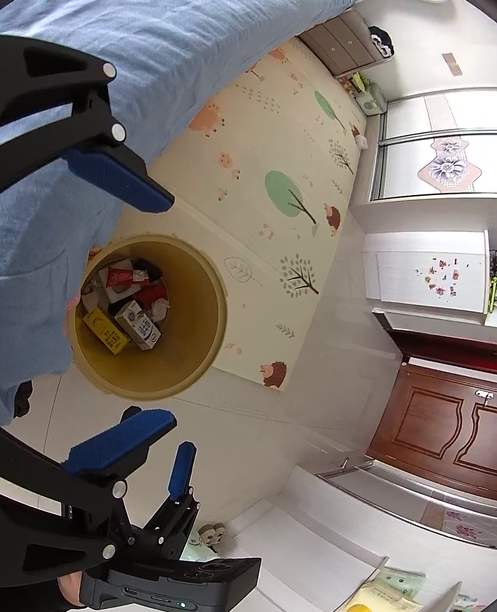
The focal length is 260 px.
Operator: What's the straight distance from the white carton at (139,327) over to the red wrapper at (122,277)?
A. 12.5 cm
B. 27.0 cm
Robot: A
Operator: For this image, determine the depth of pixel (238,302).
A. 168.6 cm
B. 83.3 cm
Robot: B
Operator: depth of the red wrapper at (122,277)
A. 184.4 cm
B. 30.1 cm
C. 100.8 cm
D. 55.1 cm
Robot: D
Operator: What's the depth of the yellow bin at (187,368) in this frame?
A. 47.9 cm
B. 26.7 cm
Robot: A
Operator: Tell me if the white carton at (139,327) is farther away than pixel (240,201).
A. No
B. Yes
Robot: A
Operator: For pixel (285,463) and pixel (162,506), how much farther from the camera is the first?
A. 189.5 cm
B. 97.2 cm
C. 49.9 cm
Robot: B
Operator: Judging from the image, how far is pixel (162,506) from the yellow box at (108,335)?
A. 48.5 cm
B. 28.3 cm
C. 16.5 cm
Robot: A
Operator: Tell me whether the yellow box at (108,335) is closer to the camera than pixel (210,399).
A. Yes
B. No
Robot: A
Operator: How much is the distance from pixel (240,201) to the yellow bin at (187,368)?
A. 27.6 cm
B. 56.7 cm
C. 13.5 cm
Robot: B
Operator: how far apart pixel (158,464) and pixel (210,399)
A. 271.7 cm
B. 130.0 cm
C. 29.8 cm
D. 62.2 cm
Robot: C
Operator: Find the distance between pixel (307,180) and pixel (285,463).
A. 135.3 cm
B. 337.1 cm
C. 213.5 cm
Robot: A
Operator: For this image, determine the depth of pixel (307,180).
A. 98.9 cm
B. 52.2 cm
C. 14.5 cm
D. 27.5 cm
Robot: A
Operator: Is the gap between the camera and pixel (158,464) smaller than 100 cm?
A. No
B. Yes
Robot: B
